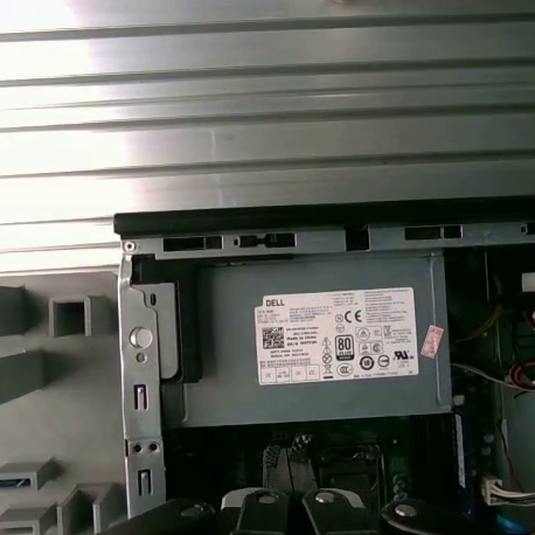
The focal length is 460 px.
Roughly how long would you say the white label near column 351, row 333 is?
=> ~7.6 centimetres
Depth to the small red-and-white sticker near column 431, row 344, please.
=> ~22.1 centimetres
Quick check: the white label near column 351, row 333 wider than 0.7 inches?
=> yes
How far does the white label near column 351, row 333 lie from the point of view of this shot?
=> ~22.0 centimetres
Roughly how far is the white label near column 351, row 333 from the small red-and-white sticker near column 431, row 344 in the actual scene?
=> ~3.9 centimetres
